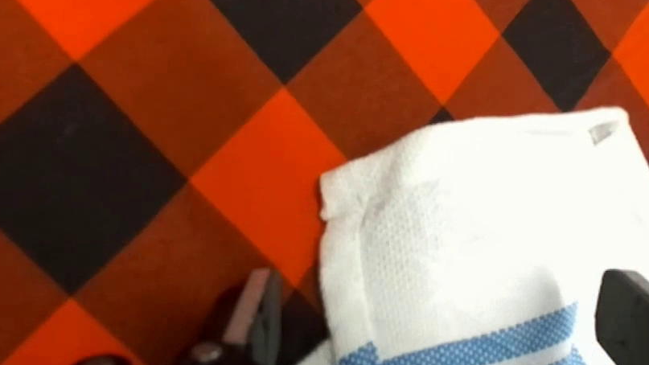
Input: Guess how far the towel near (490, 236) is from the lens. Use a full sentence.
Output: The distance between the lens and the towel near (490, 236) is 17.0cm.
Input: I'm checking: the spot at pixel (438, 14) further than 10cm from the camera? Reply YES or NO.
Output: YES.
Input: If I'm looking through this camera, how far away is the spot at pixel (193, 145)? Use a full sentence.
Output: In this image, the depth of the spot at pixel (193, 145) is roughly 15.7cm.
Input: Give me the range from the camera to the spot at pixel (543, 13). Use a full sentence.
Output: The spot at pixel (543, 13) is at a depth of 22.4cm.
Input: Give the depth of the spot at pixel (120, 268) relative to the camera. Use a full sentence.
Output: From where the picture was taken, the spot at pixel (120, 268) is about 14.3cm away.
